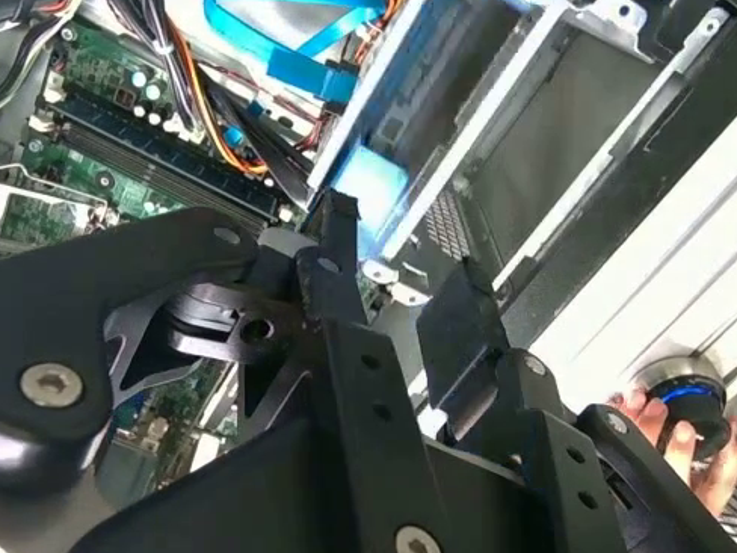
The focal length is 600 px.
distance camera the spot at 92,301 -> 78 millimeters
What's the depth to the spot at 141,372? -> 95 millimeters
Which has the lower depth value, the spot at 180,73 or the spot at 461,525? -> The spot at 461,525
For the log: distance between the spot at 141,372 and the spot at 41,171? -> 320 millimeters
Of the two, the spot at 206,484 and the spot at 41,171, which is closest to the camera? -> The spot at 206,484
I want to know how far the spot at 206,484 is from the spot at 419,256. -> 198 millimeters
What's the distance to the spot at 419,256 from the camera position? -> 258 millimeters
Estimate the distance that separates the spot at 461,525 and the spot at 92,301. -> 56 millimeters
